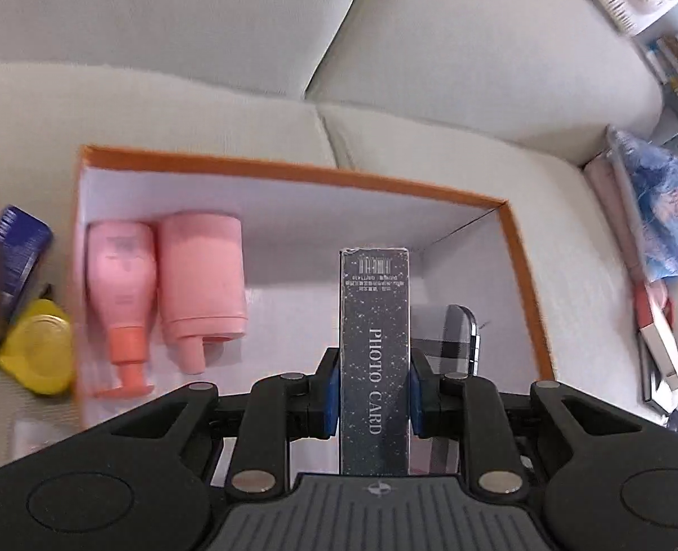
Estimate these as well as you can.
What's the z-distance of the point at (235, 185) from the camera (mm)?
Depth: 202 mm.
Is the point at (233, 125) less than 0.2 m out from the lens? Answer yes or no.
no
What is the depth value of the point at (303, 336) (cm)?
The point at (303, 336) sits about 29.0 cm away.
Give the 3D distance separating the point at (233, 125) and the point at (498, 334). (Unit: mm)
roughly 276 mm
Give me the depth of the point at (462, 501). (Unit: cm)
5.7 cm, roughly.
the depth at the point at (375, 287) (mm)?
131 mm from the camera.
